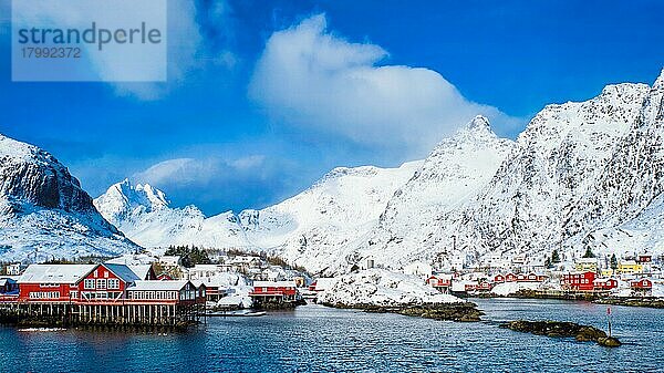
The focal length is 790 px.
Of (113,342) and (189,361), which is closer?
(189,361)

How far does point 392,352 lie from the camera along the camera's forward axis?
239 feet

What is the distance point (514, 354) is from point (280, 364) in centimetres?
2129

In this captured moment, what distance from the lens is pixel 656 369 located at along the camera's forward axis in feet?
205

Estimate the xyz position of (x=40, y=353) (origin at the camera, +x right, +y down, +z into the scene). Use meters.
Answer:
(-26.09, 14.95, 71.06)

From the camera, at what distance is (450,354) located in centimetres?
7100

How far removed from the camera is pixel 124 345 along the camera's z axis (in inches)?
2995

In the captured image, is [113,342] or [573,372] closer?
[573,372]

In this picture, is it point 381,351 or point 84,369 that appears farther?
point 381,351

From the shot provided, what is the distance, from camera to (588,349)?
7388 cm

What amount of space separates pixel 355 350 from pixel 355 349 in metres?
0.88

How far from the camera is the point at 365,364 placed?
65.2 meters

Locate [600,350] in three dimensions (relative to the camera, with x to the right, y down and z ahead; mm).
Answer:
(24585, 15005, 72750)

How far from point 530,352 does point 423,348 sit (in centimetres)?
1007

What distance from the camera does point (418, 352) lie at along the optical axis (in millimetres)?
72750

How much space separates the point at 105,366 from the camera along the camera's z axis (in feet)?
206

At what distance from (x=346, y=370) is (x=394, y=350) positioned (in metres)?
13.2

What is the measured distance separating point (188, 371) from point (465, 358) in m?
23.9

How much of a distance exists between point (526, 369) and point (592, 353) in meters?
11.1

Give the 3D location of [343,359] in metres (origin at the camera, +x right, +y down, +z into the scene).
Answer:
(1.00, 14.82, 68.19)

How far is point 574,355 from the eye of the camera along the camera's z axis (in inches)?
2741
